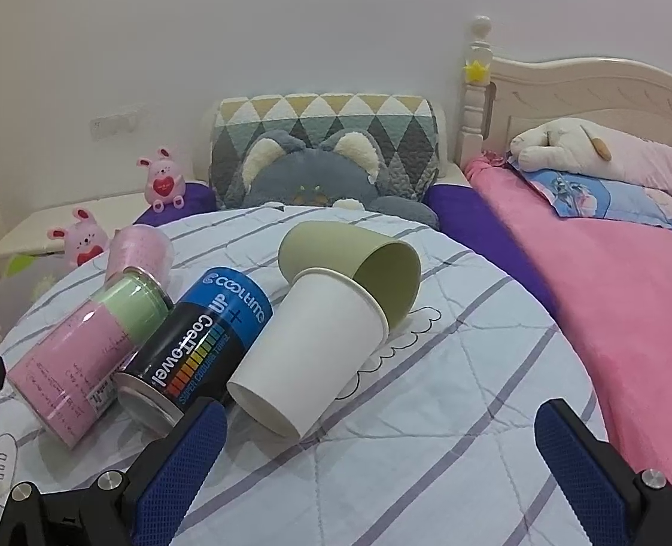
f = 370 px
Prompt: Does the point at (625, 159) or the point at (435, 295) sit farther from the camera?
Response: the point at (625, 159)

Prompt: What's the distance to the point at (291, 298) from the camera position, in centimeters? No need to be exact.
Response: approx. 22 cm

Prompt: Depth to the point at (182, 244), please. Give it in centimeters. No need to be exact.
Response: approx. 41 cm

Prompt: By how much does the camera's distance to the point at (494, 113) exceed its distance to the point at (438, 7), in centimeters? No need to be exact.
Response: approx. 16 cm

